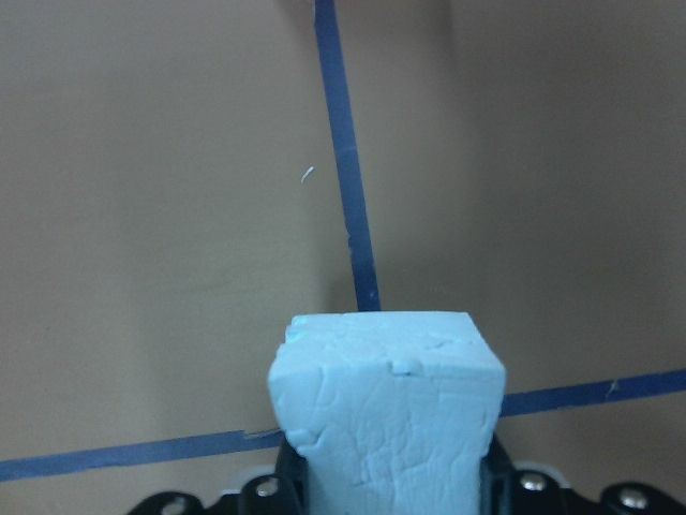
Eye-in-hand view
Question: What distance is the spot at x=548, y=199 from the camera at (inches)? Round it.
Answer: 8 inches

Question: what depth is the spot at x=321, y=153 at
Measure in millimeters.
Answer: 215 millimeters

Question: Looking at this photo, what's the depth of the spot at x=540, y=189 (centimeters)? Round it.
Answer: 21 centimeters

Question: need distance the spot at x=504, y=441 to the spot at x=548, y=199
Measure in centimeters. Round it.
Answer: 11 centimeters

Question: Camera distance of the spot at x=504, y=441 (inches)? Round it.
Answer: 9 inches

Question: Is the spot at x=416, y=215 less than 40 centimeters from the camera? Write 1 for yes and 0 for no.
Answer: 1

